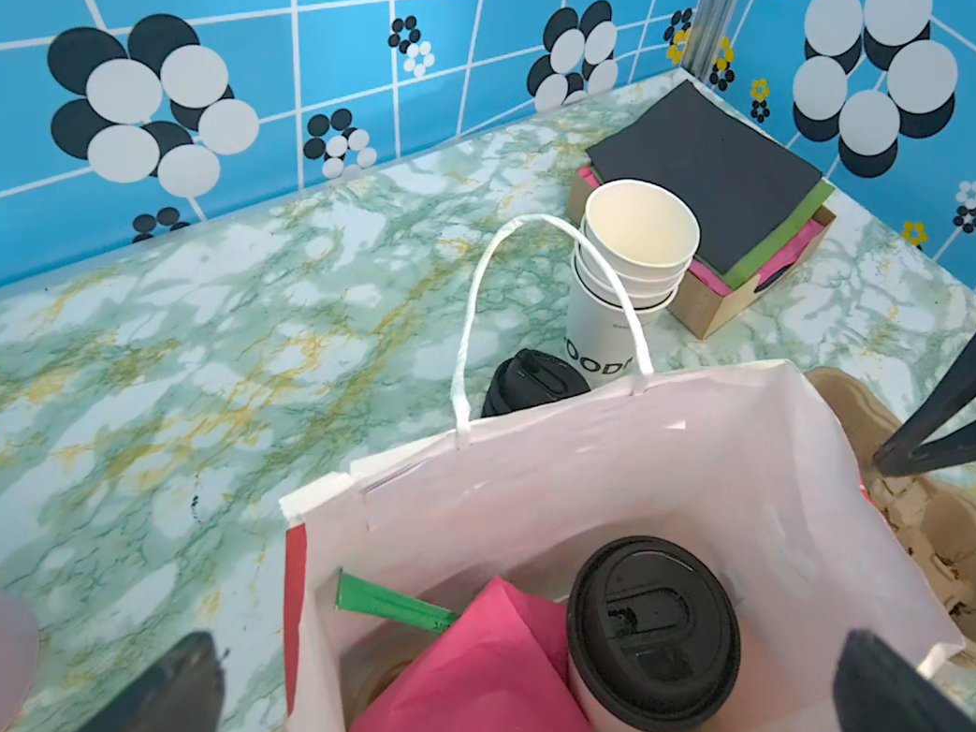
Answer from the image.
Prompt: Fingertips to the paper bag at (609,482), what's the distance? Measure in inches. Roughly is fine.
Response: 9 in

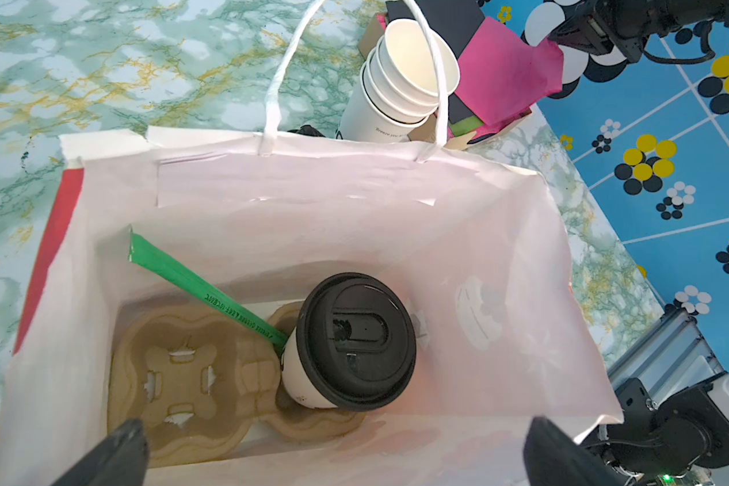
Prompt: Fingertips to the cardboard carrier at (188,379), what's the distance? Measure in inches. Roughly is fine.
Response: 11 in

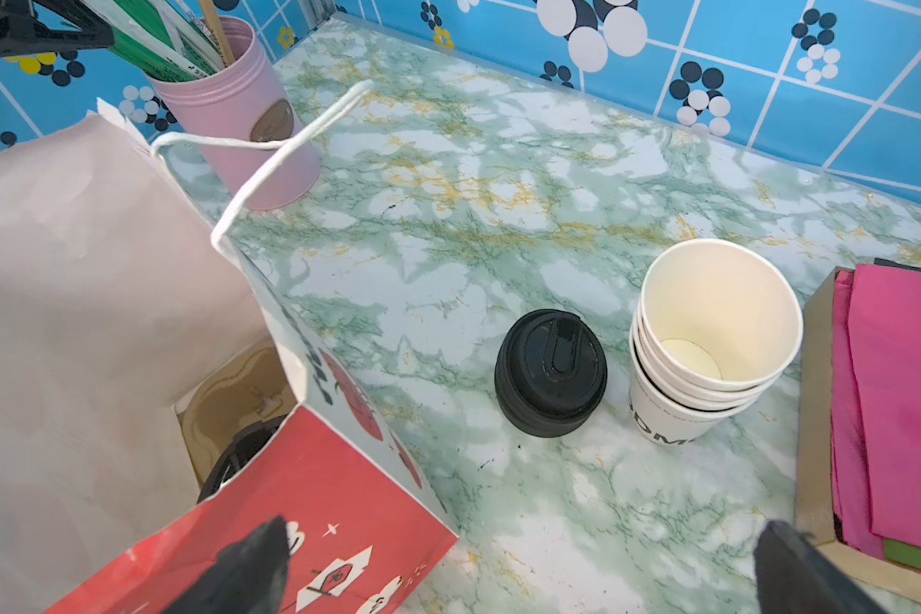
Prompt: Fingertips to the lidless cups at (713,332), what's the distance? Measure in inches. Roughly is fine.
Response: 11 in

